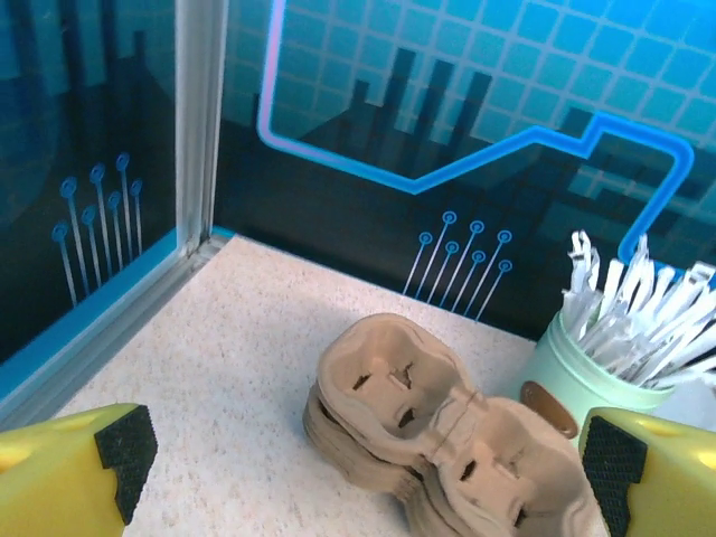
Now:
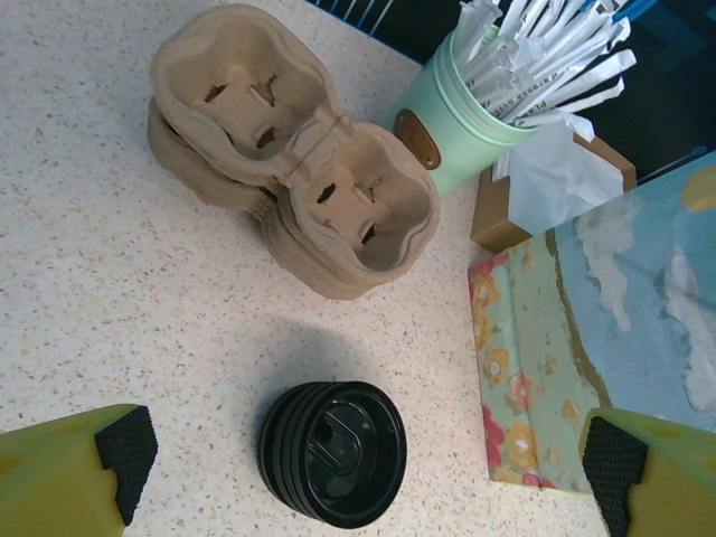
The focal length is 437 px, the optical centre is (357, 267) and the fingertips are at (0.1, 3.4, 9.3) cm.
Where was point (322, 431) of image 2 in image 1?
out of view
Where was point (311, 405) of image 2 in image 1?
out of view
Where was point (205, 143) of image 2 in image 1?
[360, 425]
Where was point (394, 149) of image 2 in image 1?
[529, 420]
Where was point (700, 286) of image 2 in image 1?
out of view
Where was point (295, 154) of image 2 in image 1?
[439, 432]
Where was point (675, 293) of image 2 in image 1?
out of view
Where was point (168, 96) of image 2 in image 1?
[330, 387]
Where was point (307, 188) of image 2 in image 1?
[452, 465]
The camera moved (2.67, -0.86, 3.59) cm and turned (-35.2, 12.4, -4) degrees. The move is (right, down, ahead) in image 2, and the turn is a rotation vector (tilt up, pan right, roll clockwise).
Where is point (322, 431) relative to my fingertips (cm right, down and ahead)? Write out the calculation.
In image 1: out of view, so can't triangulate
Depth by eye ≈ 29.7 cm
Right of the camera = (x - centre x) * depth / focal length = (322 - 357) * 29.7 / 437 = -2.4 cm
Down from the camera = (y - centre y) * depth / focal length = (431 - 267) * 29.7 / 437 = 11.1 cm
Offset = (right, down, depth) - fingertips = (-2.4, 11.1, 29.7) - (0.1, 3.4, 9.3) = (-2.5, 7.7, 20.4) cm
Would the fingertips close on that exact spot? no
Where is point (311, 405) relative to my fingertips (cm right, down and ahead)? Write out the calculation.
In image 1: out of view, so can't triangulate
Depth by eye ≈ 27.8 cm
Right of the camera = (x - centre x) * depth / focal length = (311 - 357) * 27.8 / 437 = -2.9 cm
Down from the camera = (y - centre y) * depth / focal length = (405 - 267) * 27.8 / 437 = 8.8 cm
Offset = (right, down, depth) - fingertips = (-2.9, 8.8, 27.8) - (0.1, 3.4, 9.3) = (-3.0, 5.4, 18.5) cm
Would the fingertips close on that exact spot? no
